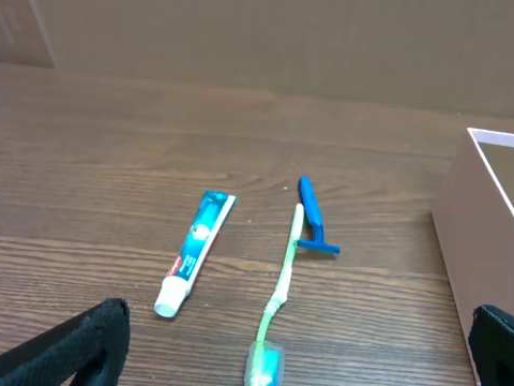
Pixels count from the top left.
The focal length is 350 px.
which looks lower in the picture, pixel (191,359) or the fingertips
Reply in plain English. In the picture, pixel (191,359) appears lower than the fingertips.
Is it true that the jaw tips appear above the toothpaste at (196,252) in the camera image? No.
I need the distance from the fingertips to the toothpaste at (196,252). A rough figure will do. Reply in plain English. 0.21 m away.
